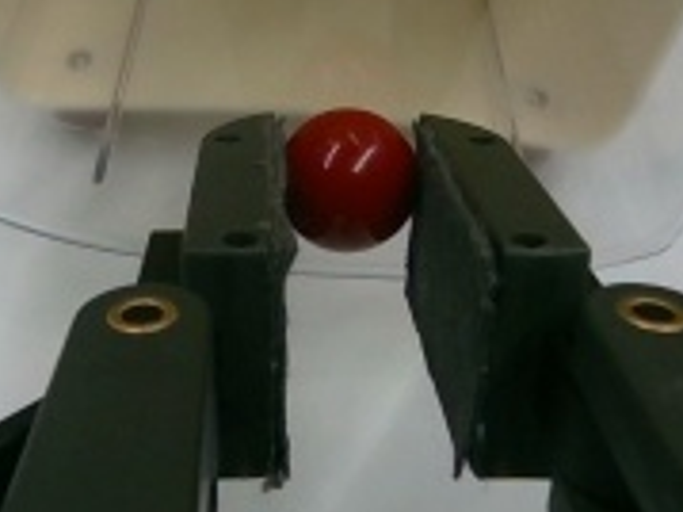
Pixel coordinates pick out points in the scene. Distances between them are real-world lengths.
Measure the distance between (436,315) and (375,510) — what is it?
5.1 cm

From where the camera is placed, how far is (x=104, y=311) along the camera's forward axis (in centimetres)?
7.5

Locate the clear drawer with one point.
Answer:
(55, 112)

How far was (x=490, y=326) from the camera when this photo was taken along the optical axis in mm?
82

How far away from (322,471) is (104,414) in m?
0.082

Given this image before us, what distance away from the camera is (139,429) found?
6.1 centimetres

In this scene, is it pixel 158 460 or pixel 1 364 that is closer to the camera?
pixel 158 460

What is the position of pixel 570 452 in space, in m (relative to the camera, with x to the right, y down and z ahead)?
(0.022, 0.019, 0.083)

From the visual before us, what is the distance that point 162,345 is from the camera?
71mm

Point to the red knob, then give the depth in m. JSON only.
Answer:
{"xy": [349, 177], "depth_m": 0.105}

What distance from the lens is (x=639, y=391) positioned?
0.067 metres

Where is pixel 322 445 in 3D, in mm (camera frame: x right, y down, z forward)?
(-4, 32, 143)

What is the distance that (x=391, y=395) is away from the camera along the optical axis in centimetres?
15.0

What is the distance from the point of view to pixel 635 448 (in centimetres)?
6.6

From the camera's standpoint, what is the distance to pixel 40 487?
0.055 m

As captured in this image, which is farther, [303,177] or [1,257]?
[1,257]

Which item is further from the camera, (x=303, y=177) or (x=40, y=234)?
(x=40, y=234)

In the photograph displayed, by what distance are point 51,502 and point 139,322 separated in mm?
24

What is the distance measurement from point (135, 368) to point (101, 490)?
0.046 ft
